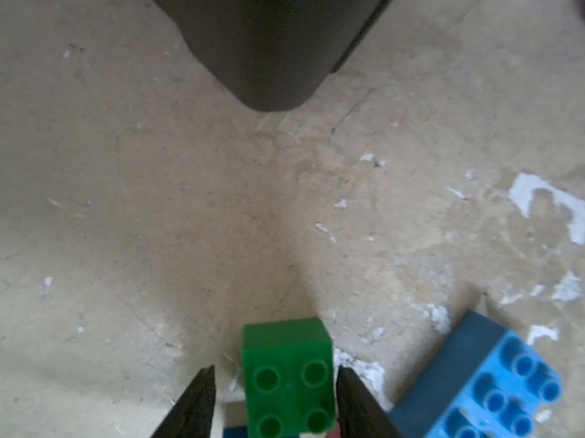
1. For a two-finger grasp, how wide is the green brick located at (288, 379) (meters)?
~0.030 m
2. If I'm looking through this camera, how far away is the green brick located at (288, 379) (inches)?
~3.6 in
